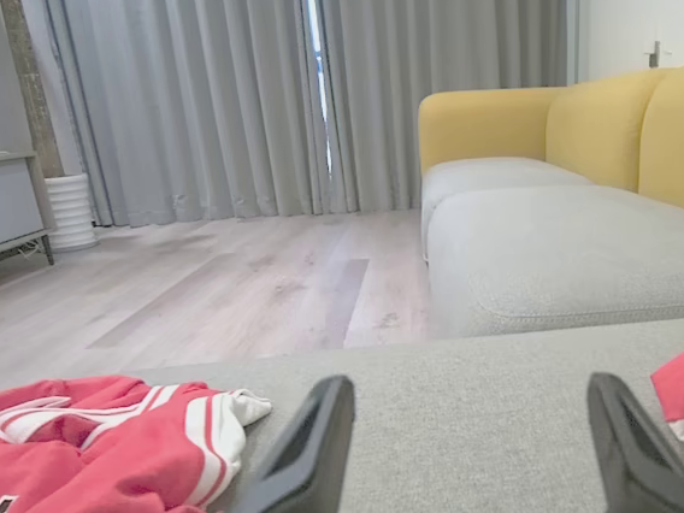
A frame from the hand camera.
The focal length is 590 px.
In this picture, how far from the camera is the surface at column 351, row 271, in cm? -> 234.7
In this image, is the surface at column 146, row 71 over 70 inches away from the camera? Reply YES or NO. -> YES
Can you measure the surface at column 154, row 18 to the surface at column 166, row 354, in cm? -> 273.2
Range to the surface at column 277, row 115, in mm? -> 3837
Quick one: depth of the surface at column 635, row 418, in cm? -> 8.3
